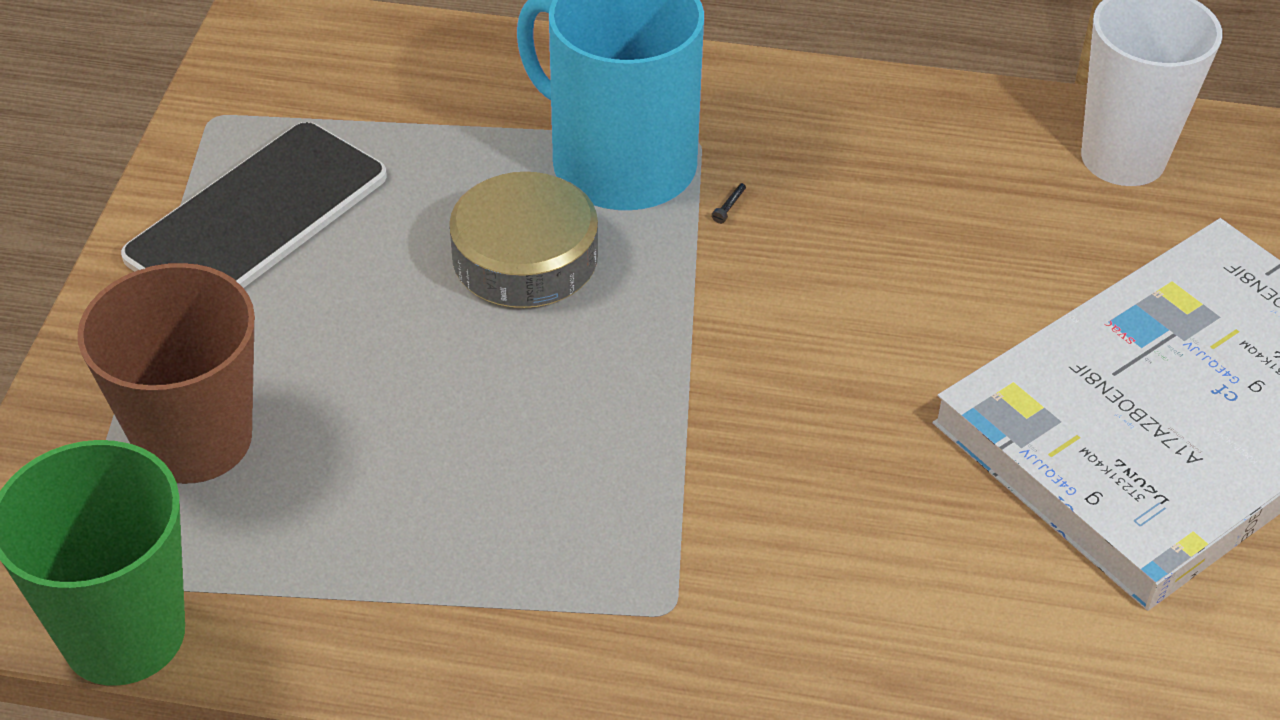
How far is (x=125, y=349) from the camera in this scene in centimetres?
101.5

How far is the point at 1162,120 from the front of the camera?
3.747 ft

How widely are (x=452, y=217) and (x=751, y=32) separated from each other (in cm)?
134.6

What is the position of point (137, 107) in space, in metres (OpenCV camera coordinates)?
(-0.592, -0.297, 2.286)

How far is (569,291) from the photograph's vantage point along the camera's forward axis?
1109 mm

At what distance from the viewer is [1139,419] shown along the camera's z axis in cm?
102.9

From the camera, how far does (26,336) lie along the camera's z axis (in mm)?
2036

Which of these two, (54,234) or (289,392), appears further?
(54,234)

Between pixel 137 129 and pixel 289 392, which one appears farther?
pixel 137 129

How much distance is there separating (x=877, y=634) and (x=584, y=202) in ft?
1.03

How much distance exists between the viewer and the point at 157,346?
103.0 centimetres

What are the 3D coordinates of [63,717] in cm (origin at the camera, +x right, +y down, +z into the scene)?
(-51.2, 31.7, 172.5)

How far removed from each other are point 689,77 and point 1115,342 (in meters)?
0.28

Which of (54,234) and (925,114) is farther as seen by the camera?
(54,234)

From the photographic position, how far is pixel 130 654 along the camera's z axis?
91.5 cm

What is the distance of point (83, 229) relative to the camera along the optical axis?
84.47 inches

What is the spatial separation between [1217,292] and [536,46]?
46.3 cm
